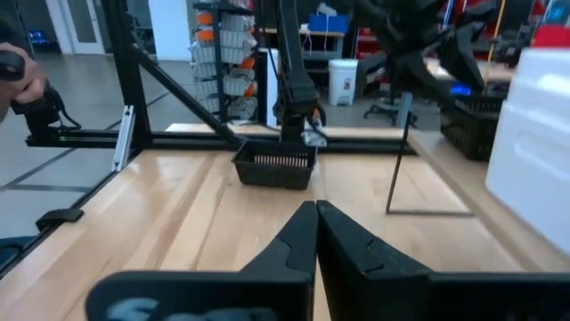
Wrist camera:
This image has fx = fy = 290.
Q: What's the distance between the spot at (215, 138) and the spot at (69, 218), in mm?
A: 350 millimetres
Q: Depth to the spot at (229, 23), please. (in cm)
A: 261 centimetres
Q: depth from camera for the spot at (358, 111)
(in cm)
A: 378 centimetres
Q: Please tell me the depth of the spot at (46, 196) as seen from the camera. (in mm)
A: 1967 millimetres
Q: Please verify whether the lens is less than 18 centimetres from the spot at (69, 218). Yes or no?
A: no
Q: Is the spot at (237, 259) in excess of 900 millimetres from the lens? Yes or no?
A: no
